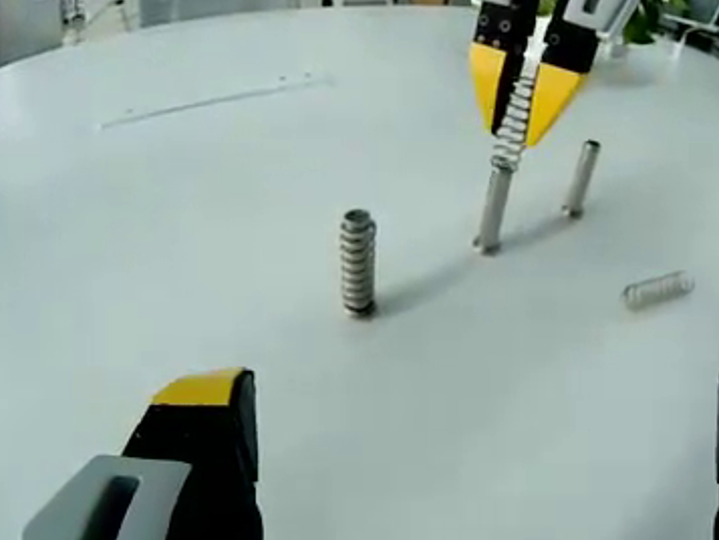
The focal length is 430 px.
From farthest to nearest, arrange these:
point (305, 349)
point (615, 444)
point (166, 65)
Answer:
point (166, 65) > point (305, 349) > point (615, 444)

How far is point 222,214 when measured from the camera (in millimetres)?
277

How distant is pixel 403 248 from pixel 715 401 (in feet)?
0.641

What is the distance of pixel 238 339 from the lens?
0.202 metres

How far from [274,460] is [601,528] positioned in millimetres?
126

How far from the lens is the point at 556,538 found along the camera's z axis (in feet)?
0.406

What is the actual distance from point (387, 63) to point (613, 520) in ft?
1.929

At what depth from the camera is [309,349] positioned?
0.651 feet

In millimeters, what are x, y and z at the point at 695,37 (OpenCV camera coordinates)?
(1437, -999, 1224)

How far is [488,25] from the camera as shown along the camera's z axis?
0.570 ft

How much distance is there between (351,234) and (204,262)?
0.109m

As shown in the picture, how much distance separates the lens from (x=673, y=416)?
0.497 ft

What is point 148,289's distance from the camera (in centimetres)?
22.5

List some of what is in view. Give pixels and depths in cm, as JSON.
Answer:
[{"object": "held spring", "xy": [510, 123], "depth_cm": 19.3}]

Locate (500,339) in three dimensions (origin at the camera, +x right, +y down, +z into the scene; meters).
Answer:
(0.067, 0.035, 0.199)

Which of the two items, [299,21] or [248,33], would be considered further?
[299,21]

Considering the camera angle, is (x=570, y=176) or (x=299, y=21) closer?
(x=570, y=176)

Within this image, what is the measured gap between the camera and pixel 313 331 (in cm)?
20.7
